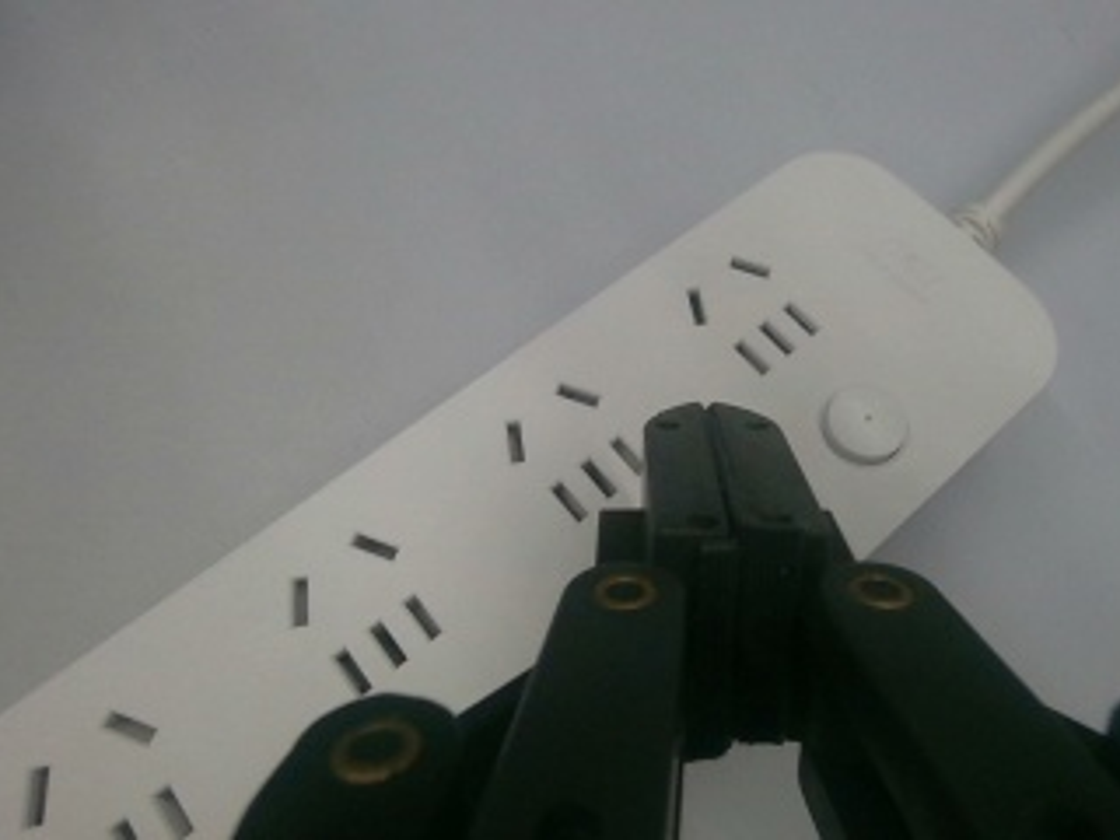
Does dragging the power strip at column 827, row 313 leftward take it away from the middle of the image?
no
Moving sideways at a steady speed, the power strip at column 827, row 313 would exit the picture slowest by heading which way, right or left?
left
